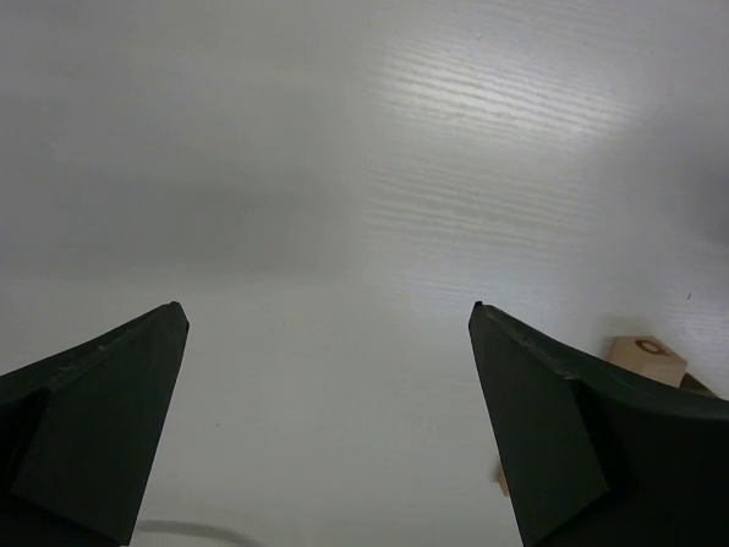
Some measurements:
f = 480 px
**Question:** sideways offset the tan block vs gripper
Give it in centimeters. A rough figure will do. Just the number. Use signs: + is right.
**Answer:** 19

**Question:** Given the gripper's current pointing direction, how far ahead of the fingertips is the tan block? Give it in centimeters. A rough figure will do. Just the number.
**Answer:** 5

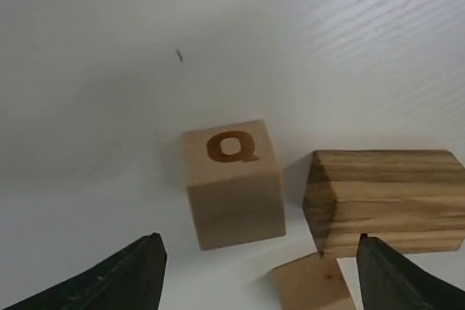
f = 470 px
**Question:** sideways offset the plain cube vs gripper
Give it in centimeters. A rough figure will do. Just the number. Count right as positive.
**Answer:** 2

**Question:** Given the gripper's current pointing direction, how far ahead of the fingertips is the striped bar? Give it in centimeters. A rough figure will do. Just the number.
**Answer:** 2

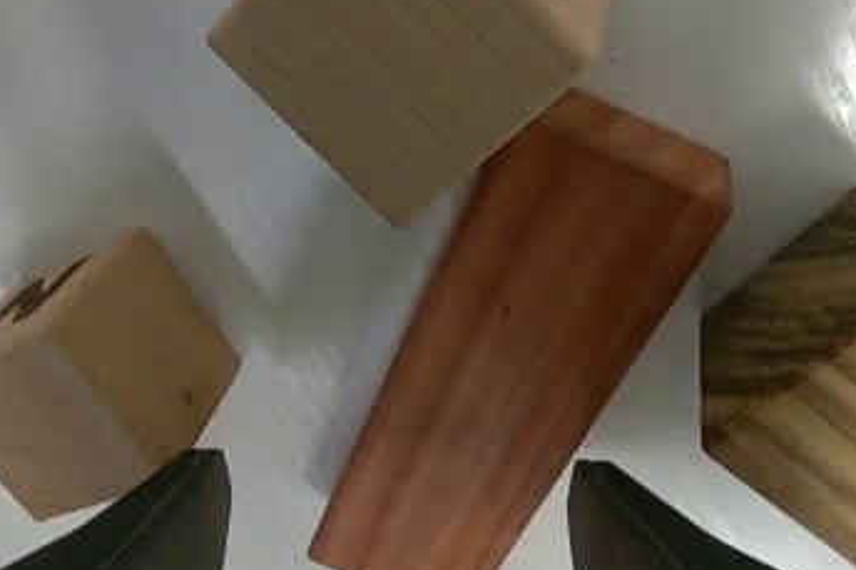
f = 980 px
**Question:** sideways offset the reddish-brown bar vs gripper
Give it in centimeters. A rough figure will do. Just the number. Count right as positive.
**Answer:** 2

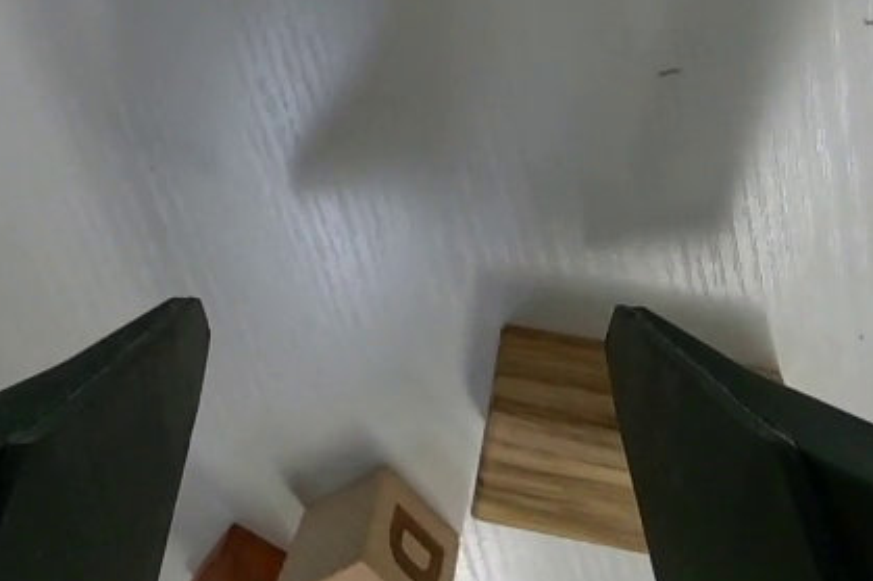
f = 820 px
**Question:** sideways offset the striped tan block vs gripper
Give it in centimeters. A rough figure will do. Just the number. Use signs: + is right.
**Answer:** 3

